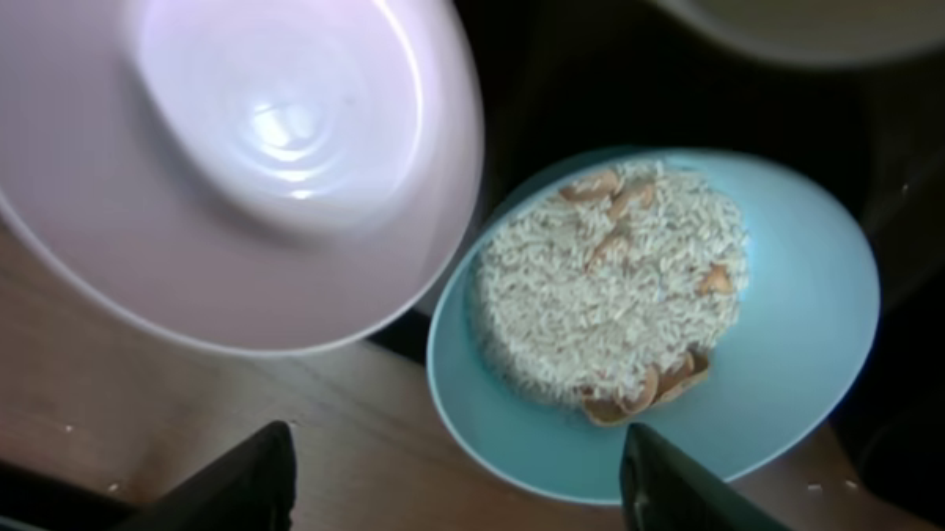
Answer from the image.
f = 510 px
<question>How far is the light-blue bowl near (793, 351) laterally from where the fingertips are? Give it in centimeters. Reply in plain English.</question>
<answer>In the left-right direction, the light-blue bowl near (793, 351) is displaced from the claw by 11.0 centimeters to the right.</answer>
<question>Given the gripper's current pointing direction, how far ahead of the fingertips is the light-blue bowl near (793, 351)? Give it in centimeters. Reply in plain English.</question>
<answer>To be level with the light-blue bowl near (793, 351), the gripper must still advance 6.8 centimeters.</answer>
